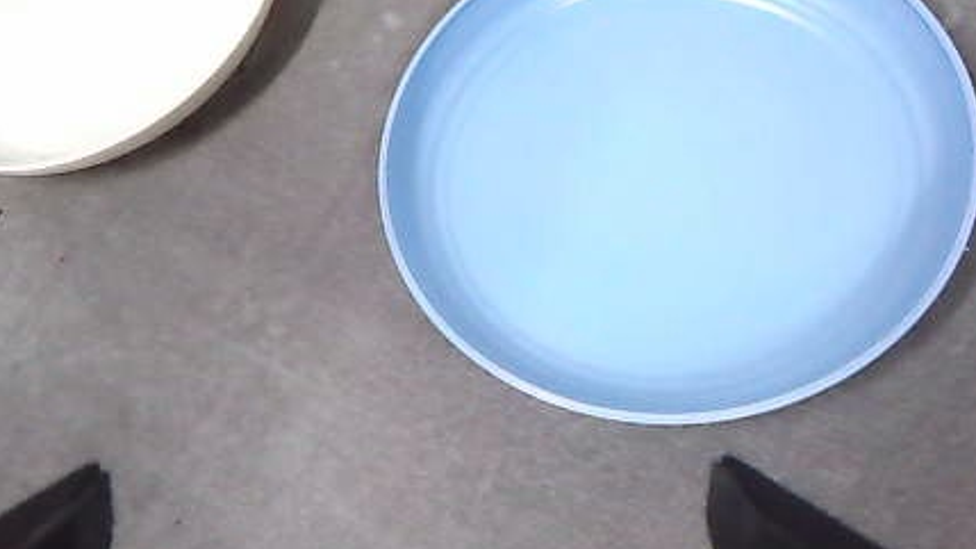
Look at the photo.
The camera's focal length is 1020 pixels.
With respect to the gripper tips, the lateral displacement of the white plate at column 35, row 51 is 17.0 centimeters to the left.
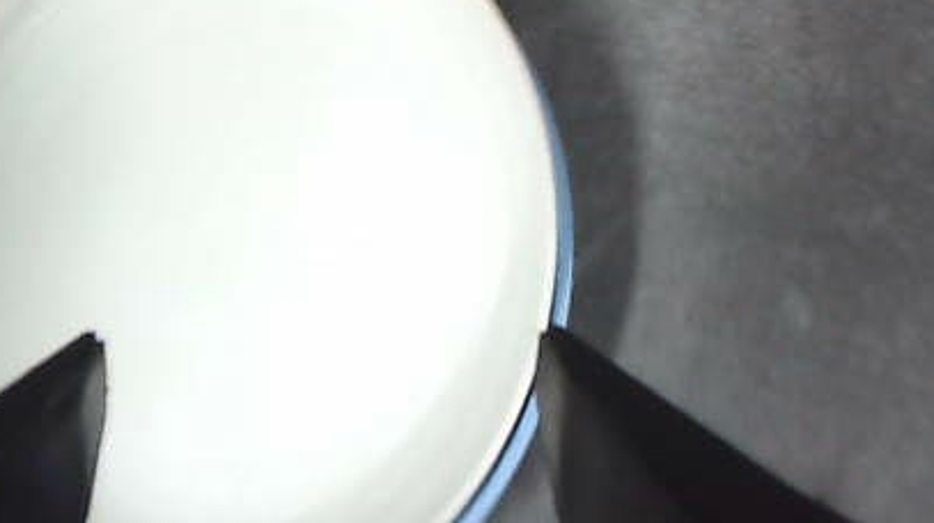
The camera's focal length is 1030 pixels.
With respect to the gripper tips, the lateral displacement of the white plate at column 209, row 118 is 3.1 centimeters to the left.
